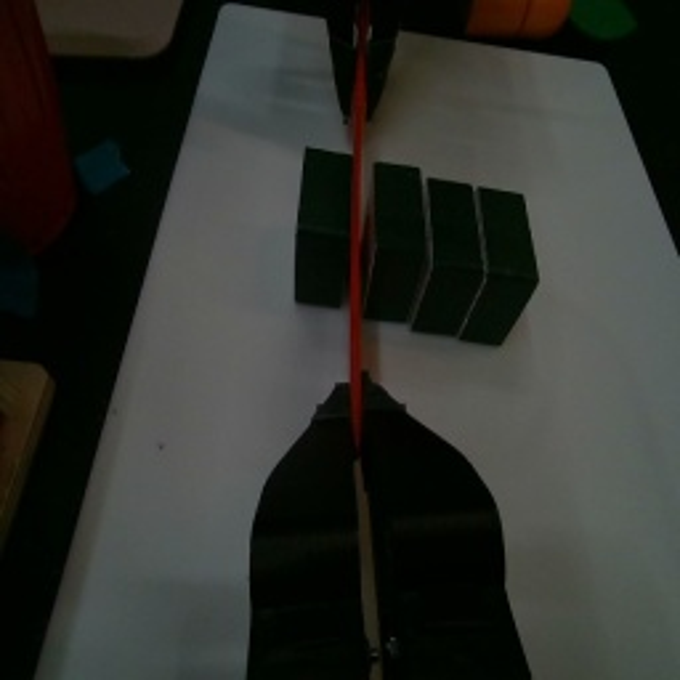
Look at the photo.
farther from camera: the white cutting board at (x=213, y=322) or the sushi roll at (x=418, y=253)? white cutting board
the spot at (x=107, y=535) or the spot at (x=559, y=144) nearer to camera spot at (x=107, y=535)
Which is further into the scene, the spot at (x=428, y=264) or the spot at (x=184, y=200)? spot at (x=184, y=200)
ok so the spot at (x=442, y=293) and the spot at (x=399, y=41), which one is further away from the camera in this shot spot at (x=399, y=41)
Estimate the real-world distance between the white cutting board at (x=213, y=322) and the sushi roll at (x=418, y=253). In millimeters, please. 89
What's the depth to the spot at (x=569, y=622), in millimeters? 138
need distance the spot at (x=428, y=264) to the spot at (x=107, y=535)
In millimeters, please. 134
